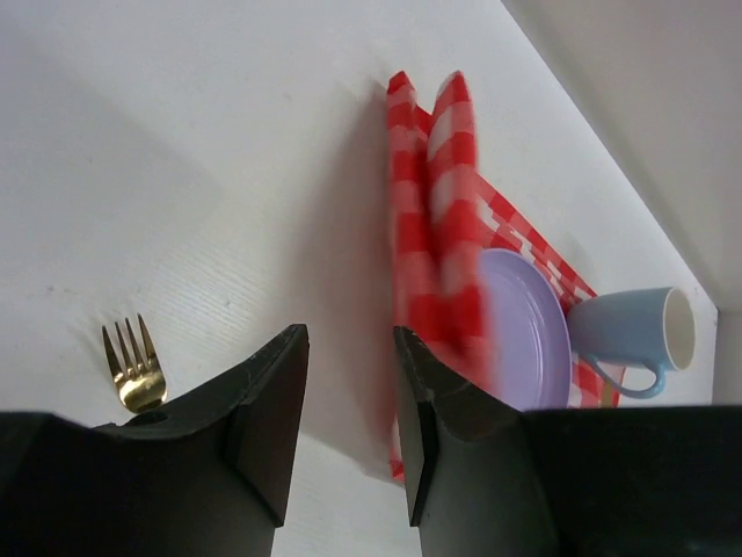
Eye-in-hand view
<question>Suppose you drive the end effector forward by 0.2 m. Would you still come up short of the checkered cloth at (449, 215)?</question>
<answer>No</answer>
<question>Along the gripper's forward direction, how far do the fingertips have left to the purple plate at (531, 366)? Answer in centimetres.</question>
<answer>Along the tool axis, the purple plate at (531, 366) sits beyond the tool tip by 13.4 cm.</answer>
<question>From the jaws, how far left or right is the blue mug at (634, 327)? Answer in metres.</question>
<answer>The lateral shift required before the jaws line up with the blue mug at (634, 327) is 0.257 m to the right.</answer>
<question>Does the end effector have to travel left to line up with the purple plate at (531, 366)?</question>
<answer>No</answer>
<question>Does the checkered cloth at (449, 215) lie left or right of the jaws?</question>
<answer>Relative to the end effector, the checkered cloth at (449, 215) falls on the right.</answer>
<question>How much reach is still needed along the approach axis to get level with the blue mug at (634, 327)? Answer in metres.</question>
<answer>Looking down the gripper's axis, the fingertips are behind the blue mug at (634, 327) by 0.158 m.</answer>
